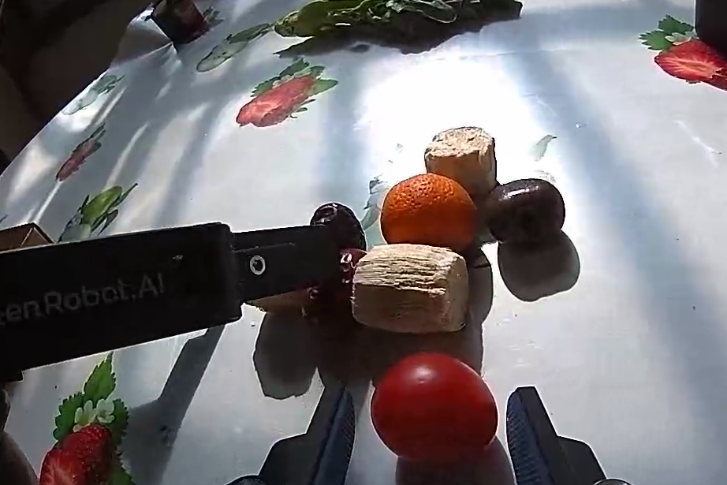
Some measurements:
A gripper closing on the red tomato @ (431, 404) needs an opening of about 3.0 centimeters.
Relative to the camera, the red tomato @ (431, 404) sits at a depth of 11.0 centimeters.
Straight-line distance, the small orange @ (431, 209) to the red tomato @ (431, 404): 6.9 centimeters.
